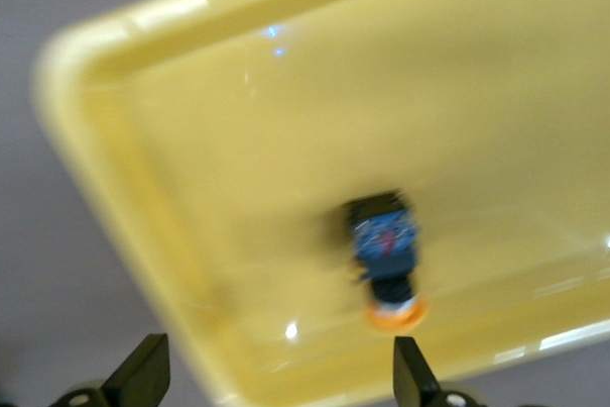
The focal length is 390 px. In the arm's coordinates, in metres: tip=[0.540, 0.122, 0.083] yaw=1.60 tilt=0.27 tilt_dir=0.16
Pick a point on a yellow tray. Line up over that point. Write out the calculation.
Yellow tray: pixel (261, 96)
Where the gripper would land: (287, 248)
Error right in the picture: about -0.011 m
Error up in the picture: about 0.093 m
Picture right, in the arm's axes = (cos(yaw), sin(yaw)) = (cos(1.60), sin(1.60)) = (-0.029, 1.000)
Picture up, in the arm's axes = (-sin(yaw), cos(yaw)) = (-1.000, -0.029)
Move = error right * picture right + error up * picture up = -0.011 * (-0.029, 1.000) + 0.093 * (-1.000, -0.029) = (-0.093, -0.014) m
New position = tip + move = (0.540, 0.122) + (-0.093, -0.014) = (0.447, 0.108) m
Distance to move = sqrt((-0.093)^2 + (-0.014)^2) = 0.094 m
Lined up before moving (within 0.02 m)? 0.094 >= 0.02, so no
